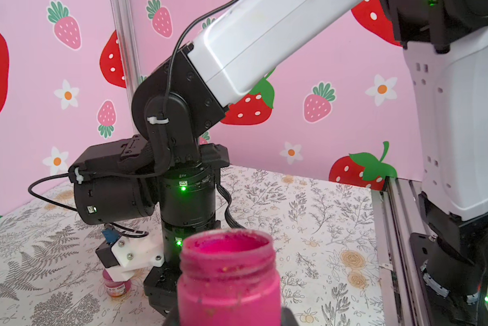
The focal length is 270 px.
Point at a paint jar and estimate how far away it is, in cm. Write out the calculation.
Location: (228, 284)
Endpoints: (178, 307), (280, 303)
Size in pixels = √((280 − 178)² + (307 − 303)²) = 102 px
Actual size ≈ 2.8 cm
Distance from the camera = focal length × actual size / size in pixels = 270 × 2.8 / 102 = 7.4 cm
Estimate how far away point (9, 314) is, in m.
0.358
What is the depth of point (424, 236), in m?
0.465
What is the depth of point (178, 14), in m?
0.674
